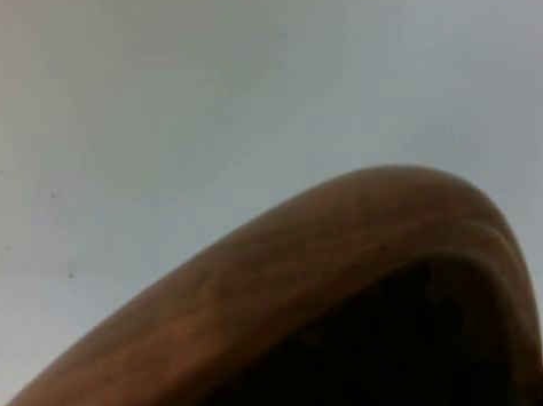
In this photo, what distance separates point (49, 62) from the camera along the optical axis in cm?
26.8

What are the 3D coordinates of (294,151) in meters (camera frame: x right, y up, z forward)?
(0.010, 0.022, 0.301)

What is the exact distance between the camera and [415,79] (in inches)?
12.33

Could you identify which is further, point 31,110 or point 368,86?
point 368,86

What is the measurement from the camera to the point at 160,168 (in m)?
0.285

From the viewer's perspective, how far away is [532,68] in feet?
1.081

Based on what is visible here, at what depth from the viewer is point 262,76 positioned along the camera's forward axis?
0.293m

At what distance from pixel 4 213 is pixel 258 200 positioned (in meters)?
0.103

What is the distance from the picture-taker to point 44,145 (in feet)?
0.889

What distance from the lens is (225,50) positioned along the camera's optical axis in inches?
11.30

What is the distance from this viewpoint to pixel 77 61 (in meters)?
0.271

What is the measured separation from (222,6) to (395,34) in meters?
0.077

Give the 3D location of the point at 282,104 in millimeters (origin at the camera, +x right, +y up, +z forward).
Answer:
(5, 42, 297)

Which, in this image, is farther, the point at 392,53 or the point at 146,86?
the point at 392,53

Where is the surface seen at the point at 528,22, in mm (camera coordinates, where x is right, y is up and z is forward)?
(116, 82, 326)

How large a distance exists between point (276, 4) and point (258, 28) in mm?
12

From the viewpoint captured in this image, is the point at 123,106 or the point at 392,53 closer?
the point at 123,106

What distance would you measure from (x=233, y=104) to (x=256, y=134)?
1.6cm

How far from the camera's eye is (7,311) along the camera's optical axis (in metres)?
0.274

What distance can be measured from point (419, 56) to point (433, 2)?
23 millimetres

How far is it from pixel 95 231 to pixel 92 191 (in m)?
0.016
